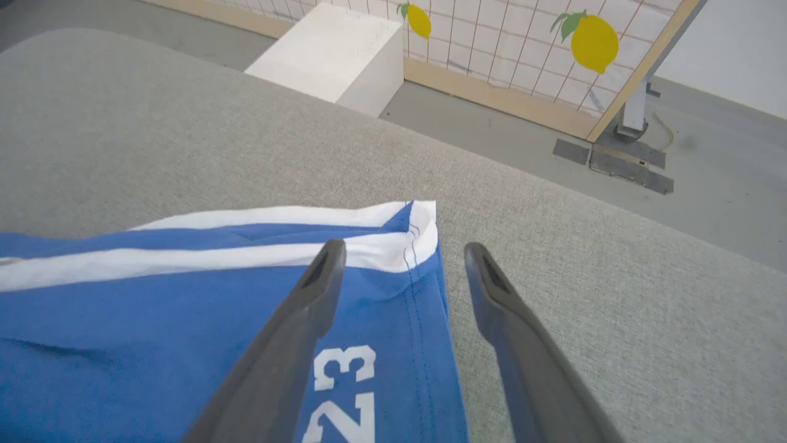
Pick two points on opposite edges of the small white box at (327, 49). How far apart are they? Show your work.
True span ≈ 27.6 cm
Edges: (284, 35), (402, 75)
Span in pixels = √((402 - 284)² + (75 - 35)²) = 125 px
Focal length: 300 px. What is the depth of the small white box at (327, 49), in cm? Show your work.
Distance from the camera = focal length · true span / span in pixels = 300 · 27.6 / 125 = 66.2 cm
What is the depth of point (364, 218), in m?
0.184
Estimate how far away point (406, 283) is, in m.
0.154
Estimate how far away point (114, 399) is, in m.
0.127
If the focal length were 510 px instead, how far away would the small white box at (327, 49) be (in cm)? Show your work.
Distance from the camera = focal length · true span / span in pixels = 510 · 27.6 / 125 = 112.6 cm
